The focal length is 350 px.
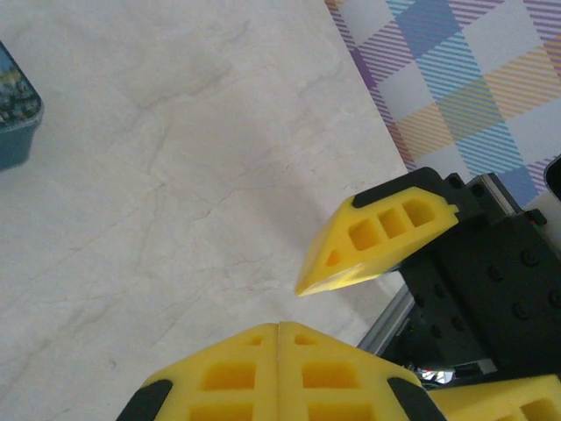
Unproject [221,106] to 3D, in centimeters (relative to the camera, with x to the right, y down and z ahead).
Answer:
(-6.5, -12.6, 41.1)

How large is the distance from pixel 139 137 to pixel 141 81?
0.214 ft

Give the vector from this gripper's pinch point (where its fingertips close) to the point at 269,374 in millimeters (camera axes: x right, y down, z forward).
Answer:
(-2, -4, -28)

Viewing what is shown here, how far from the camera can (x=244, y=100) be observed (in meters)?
0.439

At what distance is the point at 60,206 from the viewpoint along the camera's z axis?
0.897 ft

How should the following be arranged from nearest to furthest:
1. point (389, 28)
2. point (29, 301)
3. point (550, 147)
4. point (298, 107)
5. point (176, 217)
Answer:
point (29, 301) < point (176, 217) < point (298, 107) < point (550, 147) < point (389, 28)

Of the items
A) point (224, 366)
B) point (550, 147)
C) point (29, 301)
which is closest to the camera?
point (224, 366)

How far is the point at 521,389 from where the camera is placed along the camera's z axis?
0.105 m

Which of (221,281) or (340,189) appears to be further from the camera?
(340,189)

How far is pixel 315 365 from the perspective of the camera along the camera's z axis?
71mm

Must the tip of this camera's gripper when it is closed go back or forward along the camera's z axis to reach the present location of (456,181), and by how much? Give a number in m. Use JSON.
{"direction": "forward", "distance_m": 0.045}

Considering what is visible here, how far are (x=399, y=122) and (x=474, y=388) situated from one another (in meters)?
0.669

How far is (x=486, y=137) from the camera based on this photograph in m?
0.629

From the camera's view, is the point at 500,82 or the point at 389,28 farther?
the point at 389,28

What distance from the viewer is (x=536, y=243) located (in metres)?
0.126

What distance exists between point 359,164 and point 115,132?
37.8cm

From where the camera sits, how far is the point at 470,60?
0.602 meters

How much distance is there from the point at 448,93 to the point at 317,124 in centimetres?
30.0

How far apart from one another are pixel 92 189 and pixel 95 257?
0.194 ft

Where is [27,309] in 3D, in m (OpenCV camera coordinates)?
(-0.176, 0.069, 0.242)

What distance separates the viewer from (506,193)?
0.482 feet

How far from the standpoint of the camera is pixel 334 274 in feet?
0.395

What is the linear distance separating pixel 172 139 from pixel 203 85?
0.295 feet

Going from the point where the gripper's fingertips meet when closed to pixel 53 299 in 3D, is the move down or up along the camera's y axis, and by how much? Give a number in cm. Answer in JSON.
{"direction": "down", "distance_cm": 3.0}

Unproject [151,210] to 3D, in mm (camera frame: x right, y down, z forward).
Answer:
(-116, -1, 320)

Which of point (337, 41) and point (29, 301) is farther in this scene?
point (337, 41)

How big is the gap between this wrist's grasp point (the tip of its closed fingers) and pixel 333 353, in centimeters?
2.4
